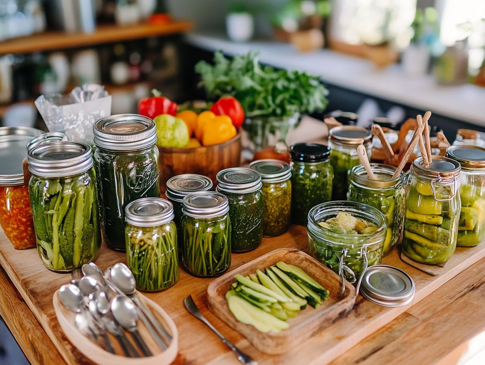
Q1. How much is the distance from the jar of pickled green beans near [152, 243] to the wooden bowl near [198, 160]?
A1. 28.8 centimeters

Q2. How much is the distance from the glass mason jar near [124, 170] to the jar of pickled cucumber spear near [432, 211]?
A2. 46.7 centimeters

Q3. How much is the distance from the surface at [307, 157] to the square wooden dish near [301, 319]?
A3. 30.1 centimeters

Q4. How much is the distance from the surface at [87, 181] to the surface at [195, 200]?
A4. 16.0 centimeters

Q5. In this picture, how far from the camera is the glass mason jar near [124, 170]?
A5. 108.9 centimeters

